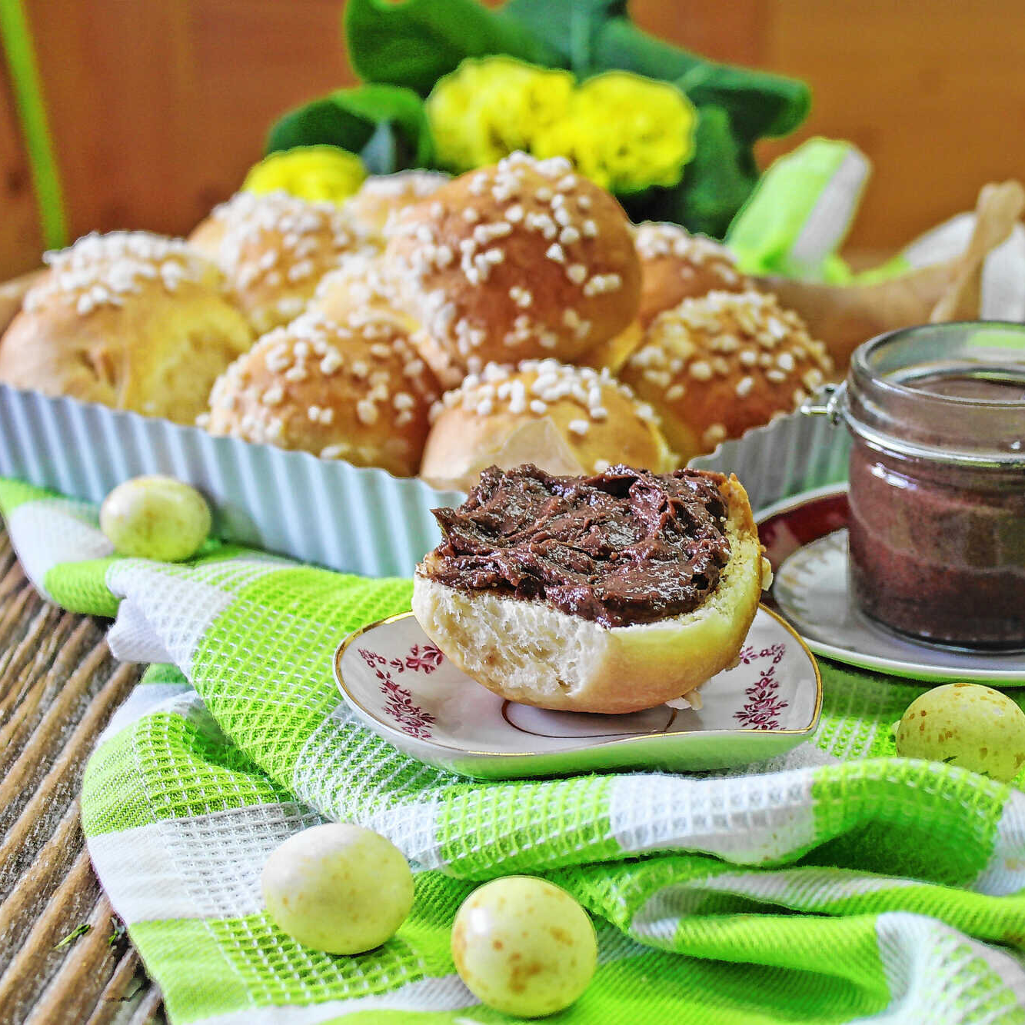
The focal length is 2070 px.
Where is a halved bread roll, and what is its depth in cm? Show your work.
Pixel: (591, 647)
Edges: (450, 656), (757, 607)
Span in pixels = sqrt((757 - 450)^2 + (656 - 607)^2) = 311 px
Actual span: about 7.8 cm
Distance = focal length * actual span / span in pixels = 2070 * 7.8 / 311 = 51.9 cm
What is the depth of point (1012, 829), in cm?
47.9
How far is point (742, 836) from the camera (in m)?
0.483
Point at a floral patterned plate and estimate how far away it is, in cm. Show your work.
Pixel: (577, 742)
Edges: (347, 700), (817, 714)
Span in pixels = sqrt((817 - 347)^2 + (714 - 700)^2) = 470 px
Actual span: about 12.0 cm
Distance = focal length * actual span / span in pixels = 2070 * 12.0 / 470 = 52.9 cm
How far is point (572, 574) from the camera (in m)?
0.515
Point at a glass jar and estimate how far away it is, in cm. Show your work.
Pixel: (983, 487)
Edges: (962, 324), (1005, 650)
Span in pixels = sqrt((1005 - 962)^2 + (650 - 324)^2) = 329 px
Actual span: about 9.0 cm
Distance = focal length * actual span / span in pixels = 2070 * 9.0 / 329 = 56.6 cm
